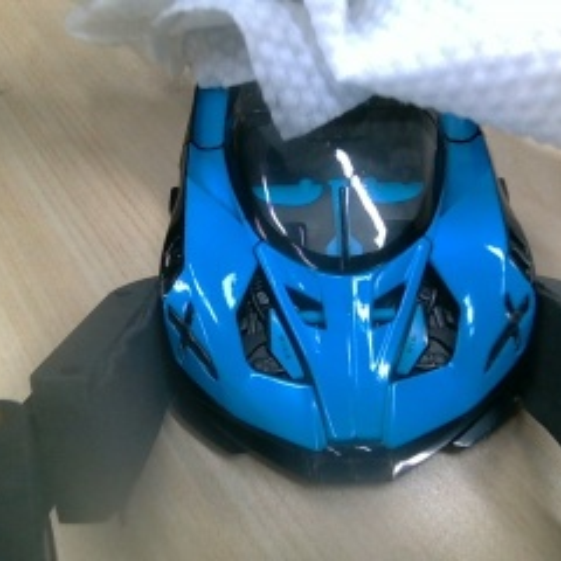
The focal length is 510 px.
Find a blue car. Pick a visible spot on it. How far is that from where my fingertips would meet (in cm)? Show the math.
Where the fingertips would meet: pixel (338, 318), depth: about 11.2 cm
Blue car: pixel (349, 298), depth: about 7.9 cm
Forward = object depth - fingertip depth = 7.9 - 11.2 = -3.3 cm
Right of the fingertips: about -0.1 cm
Down from the fingertips: about -0.6 cm
Distance = sqrt(forward^2 + right^2 + down^2) = sqrt((-3.3)^2 + (-0.1)^2 + (-0.6)^2) = 3.4 cm
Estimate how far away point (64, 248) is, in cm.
12.2
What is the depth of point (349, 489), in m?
0.094
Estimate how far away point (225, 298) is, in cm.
7.9
